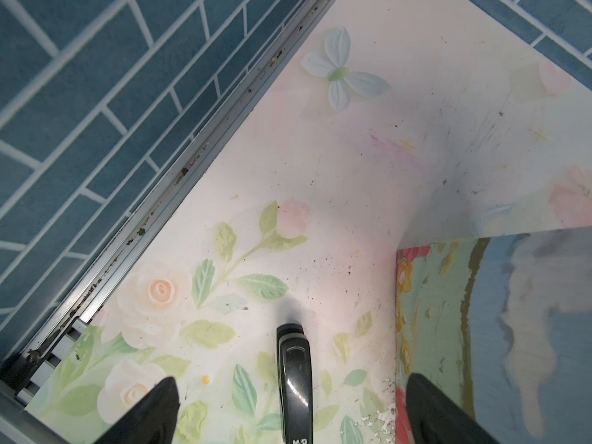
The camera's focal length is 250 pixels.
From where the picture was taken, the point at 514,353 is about 0.129 metres away.
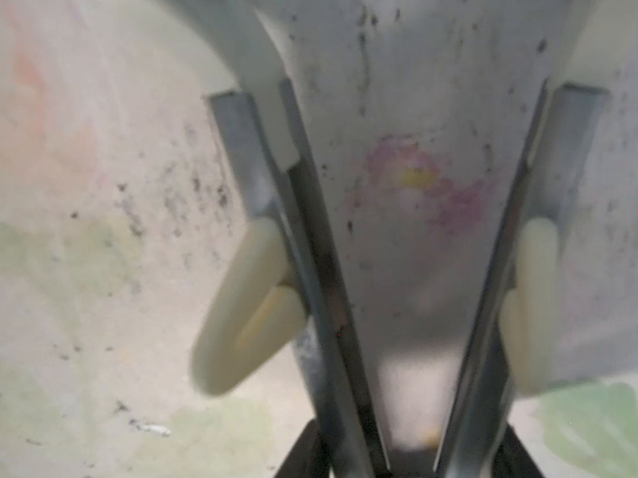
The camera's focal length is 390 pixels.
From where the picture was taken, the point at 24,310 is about 0.118 metres away.
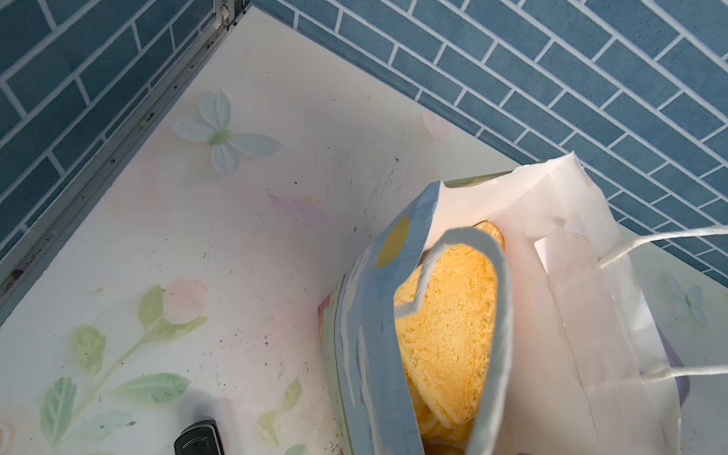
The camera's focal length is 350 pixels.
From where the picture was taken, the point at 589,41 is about 0.464 metres away.
